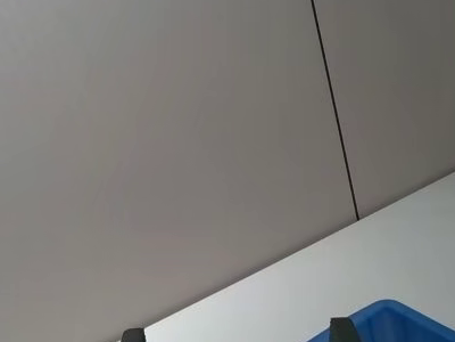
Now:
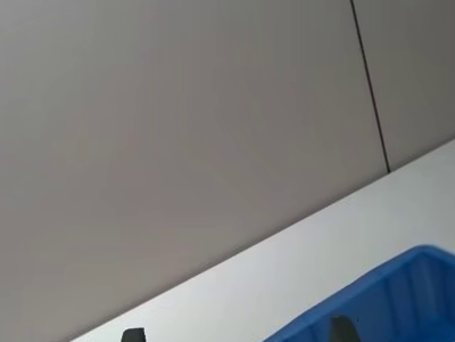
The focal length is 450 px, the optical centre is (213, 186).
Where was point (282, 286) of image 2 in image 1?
[247, 334]
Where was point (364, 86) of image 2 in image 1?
[335, 134]
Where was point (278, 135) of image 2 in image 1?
[249, 179]
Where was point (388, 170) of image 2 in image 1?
[357, 217]
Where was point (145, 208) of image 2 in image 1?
[111, 248]
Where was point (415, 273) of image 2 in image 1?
[378, 328]
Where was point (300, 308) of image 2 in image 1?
out of view
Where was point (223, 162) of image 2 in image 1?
[193, 204]
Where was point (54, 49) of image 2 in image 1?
[26, 85]
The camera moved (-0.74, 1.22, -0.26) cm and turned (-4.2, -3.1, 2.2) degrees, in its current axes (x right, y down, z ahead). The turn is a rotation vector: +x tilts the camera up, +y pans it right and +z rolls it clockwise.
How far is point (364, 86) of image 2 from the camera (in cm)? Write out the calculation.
Match in image 1: (335, 134)
Lens distortion: small
With the camera's turn undone = (335, 134) rotated by (4.2, 3.1, -2.2) degrees = (360, 94)
Parallax in y = 94 - 86 = 8 px, too small to triangulate
Estimated depth ≈ 61.9 cm
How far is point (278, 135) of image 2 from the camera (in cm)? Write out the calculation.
Match in image 1: (249, 179)
Lens distortion: small
With the camera's turn undone = (249, 179) rotated by (4.2, 3.1, -2.2) degrees = (273, 144)
Parallax in y = 144 - 135 = 9 px, too small to triangulate
Estimated depth ≈ 59.1 cm
